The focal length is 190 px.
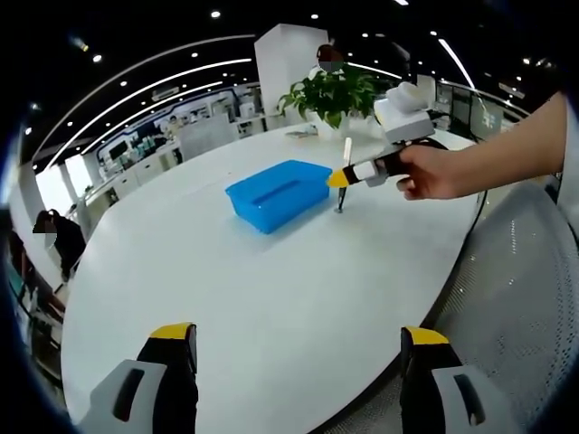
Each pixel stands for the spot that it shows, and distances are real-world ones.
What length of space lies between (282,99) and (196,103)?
5097 millimetres

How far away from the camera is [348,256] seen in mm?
245

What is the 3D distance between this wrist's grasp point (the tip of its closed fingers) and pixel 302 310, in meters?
0.082

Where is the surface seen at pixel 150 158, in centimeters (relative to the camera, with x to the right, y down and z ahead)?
(-199.1, -100.5, 180.5)

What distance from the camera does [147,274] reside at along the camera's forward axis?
25.5 cm

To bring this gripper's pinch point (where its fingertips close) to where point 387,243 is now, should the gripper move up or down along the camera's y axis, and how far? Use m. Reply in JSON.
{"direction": "up", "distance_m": 0.045}

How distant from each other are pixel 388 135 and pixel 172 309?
0.360 metres

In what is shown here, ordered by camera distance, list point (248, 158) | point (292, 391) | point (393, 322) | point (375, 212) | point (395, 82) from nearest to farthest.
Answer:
point (292, 391)
point (393, 322)
point (375, 212)
point (248, 158)
point (395, 82)

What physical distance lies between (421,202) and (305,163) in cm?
24.9

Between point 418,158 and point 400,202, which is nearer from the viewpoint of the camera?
point 418,158

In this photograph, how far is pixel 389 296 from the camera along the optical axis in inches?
7.52

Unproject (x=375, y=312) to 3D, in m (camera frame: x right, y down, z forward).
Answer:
(0.080, 0.083, 0.179)

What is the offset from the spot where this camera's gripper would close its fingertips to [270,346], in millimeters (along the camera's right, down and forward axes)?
(-34, 54, 50)

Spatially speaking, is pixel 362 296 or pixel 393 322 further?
pixel 362 296

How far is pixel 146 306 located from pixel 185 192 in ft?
1.300

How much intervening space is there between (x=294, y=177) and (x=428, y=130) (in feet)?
0.989

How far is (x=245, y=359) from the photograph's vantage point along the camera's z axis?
155 millimetres

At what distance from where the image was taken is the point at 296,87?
2.214 feet

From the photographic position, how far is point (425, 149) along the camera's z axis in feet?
0.580

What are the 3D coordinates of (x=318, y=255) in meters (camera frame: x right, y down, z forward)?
(0.024, 0.028, 0.252)

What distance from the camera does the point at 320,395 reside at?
0.403ft

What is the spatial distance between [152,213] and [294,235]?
456mm

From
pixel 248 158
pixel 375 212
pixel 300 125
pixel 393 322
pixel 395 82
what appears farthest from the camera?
pixel 395 82

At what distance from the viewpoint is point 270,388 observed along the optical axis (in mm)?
131

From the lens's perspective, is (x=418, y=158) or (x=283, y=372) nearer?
(x=283, y=372)

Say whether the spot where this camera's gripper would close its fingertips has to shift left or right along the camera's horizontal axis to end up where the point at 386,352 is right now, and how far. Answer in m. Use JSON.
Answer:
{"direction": "right", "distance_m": 0.079}

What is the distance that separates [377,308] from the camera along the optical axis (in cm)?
18.2
